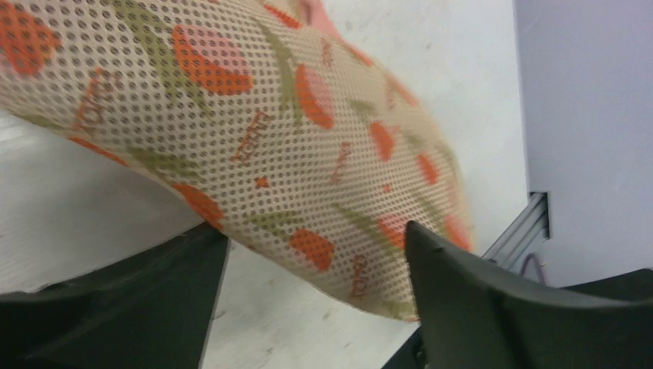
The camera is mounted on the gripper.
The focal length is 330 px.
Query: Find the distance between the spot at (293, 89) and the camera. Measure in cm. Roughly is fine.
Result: about 13 centimetres
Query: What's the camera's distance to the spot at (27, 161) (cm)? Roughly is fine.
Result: about 15 centimetres
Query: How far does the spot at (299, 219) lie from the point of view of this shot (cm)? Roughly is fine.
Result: about 14 centimetres
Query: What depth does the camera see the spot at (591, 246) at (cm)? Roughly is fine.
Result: about 56 centimetres
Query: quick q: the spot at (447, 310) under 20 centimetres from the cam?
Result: yep
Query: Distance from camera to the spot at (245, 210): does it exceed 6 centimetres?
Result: yep
